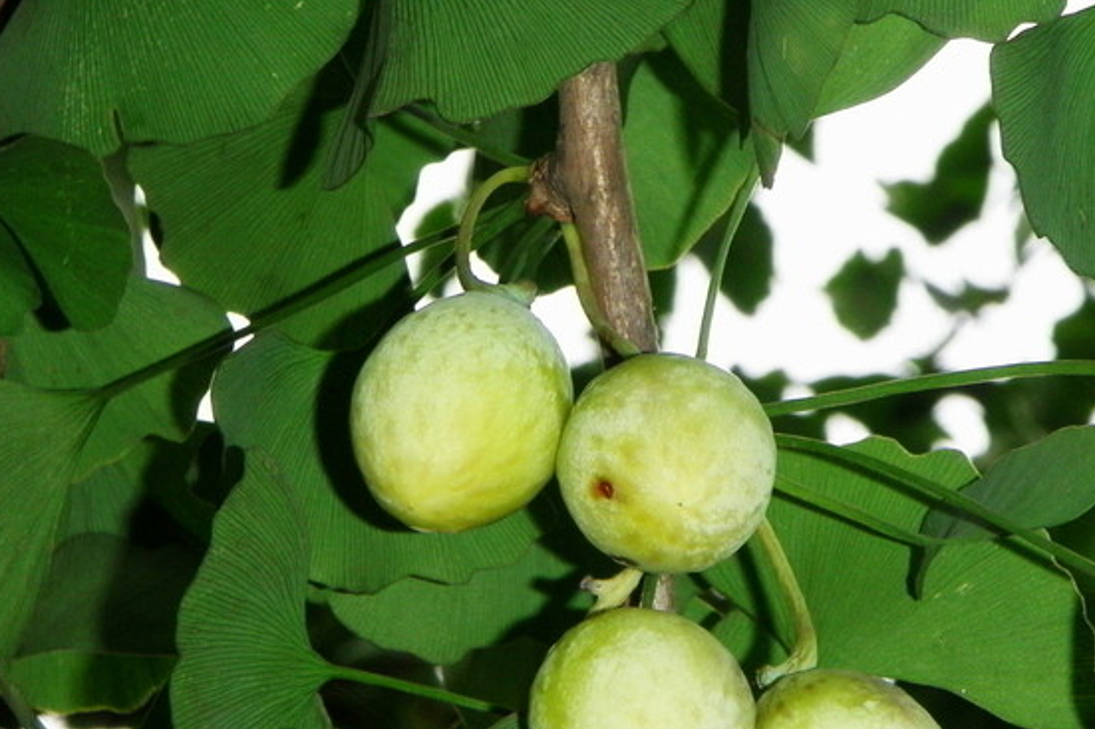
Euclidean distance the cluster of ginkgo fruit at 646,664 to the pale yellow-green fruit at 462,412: 3.2cm
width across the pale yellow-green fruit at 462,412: 2.6cm
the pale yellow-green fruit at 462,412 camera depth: 29.5cm
